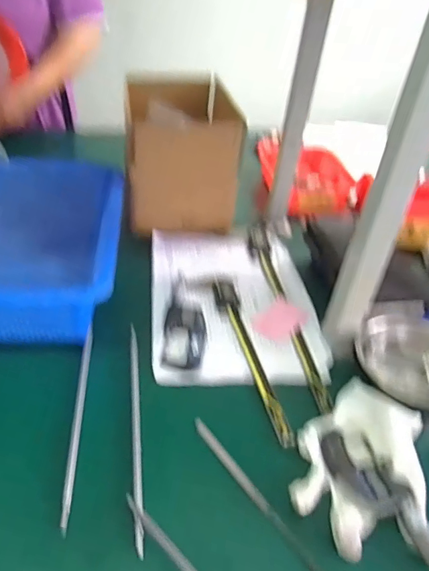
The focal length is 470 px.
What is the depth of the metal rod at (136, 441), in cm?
51.2
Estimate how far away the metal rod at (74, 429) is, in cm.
52.0
